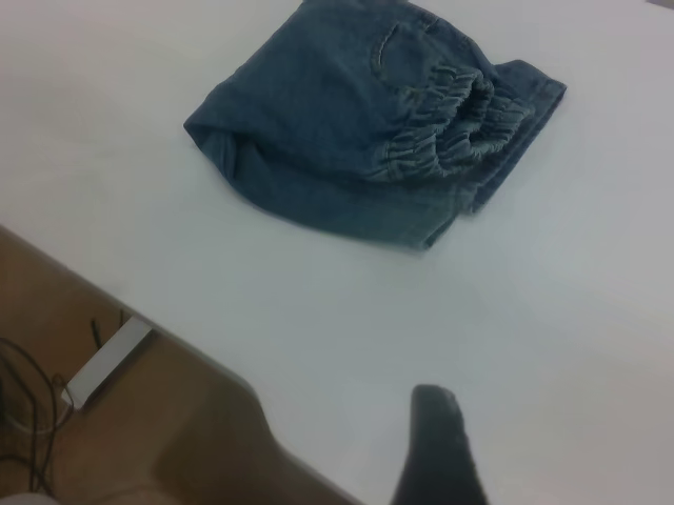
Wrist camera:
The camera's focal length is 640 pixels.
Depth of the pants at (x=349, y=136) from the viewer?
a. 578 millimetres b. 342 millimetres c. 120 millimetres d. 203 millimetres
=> a
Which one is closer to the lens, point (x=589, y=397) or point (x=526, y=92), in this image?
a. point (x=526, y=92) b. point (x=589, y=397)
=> b
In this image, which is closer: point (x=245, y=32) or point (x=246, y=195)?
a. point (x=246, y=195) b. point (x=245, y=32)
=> a
